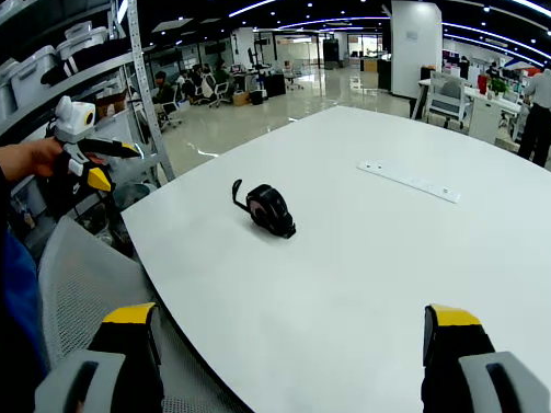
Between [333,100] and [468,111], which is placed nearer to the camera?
[468,111]

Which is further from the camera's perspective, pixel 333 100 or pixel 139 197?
pixel 333 100

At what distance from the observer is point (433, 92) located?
2006mm

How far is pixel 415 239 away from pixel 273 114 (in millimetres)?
3904

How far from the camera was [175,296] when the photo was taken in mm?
360

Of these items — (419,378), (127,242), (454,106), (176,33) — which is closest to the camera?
(419,378)

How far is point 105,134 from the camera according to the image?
98.1 cm

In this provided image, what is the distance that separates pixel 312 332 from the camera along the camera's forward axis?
0.29m

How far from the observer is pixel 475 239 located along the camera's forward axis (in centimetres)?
34.6

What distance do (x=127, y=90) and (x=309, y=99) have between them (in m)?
4.08

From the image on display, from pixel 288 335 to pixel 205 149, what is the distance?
10.063 ft

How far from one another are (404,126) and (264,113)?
349.7 centimetres

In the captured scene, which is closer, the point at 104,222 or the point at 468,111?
the point at 104,222

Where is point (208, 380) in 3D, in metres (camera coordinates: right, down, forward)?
(-0.098, 0.249, 0.254)

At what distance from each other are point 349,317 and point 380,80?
233.90 inches

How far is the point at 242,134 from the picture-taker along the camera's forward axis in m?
3.28

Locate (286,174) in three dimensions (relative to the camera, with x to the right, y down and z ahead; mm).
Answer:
(30, -87, 636)

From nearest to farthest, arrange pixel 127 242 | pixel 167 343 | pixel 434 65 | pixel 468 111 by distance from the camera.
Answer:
pixel 167 343
pixel 127 242
pixel 468 111
pixel 434 65

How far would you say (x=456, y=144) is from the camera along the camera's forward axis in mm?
693

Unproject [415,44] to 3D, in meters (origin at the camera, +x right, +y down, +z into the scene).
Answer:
(2.978, -3.489, 3.414)

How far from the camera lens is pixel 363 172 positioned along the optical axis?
0.60m

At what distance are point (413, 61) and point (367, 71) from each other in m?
1.66

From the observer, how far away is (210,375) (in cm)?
26.4
